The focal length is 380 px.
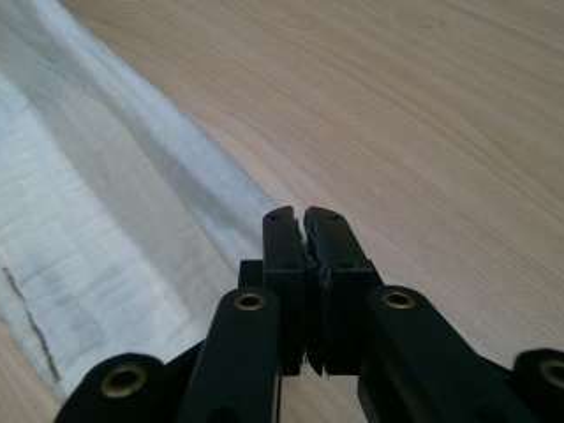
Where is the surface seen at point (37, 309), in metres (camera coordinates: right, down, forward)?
(-0.103, 0.041, 0.157)

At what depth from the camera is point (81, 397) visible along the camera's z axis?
0.170ft

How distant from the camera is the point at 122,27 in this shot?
27.5cm

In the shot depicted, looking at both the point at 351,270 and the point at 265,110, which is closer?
the point at 351,270

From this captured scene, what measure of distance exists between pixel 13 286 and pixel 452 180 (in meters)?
0.21

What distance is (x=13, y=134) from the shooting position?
0.21 meters

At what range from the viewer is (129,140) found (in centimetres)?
20.9

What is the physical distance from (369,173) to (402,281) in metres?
0.06

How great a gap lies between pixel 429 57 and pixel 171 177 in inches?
7.36

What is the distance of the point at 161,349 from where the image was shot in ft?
0.47

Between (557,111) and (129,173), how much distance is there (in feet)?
0.80

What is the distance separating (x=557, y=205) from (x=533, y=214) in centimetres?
1.5

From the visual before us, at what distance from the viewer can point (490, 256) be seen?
0.571ft

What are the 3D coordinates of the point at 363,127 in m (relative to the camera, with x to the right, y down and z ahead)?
(0.046, -0.047, 0.219)

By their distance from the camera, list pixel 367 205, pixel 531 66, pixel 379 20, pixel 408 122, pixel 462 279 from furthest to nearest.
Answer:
pixel 379 20 → pixel 531 66 → pixel 408 122 → pixel 367 205 → pixel 462 279

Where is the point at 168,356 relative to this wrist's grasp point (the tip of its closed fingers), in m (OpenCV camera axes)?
(-0.047, 0.047, 0.026)

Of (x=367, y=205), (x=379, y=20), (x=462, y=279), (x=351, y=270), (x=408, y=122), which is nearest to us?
(x=351, y=270)

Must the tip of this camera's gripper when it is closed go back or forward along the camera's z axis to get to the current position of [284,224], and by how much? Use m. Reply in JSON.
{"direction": "back", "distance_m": 0.017}

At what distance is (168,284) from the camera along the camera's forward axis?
0.538ft

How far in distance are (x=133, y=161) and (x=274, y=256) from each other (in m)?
0.15

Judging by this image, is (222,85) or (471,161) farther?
(222,85)

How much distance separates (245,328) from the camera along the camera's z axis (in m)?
0.06

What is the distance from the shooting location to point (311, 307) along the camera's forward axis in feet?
0.27

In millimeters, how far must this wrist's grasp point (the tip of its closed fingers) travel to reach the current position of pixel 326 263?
35

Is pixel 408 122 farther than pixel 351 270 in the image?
Yes

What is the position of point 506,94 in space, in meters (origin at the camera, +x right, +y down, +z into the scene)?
(0.136, -0.071, 0.235)

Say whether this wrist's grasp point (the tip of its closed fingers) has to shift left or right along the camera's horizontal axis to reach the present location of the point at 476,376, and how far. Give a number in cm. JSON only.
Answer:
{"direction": "right", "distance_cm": 2.1}
